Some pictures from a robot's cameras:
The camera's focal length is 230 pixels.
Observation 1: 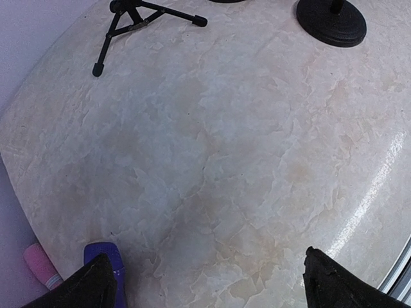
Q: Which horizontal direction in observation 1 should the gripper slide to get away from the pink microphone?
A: right
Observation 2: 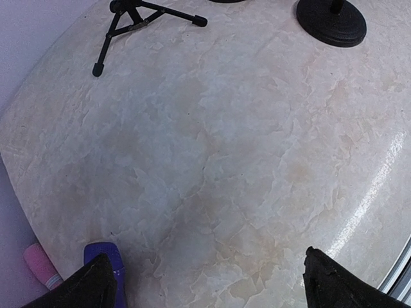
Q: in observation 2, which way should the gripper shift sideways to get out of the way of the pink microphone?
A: right
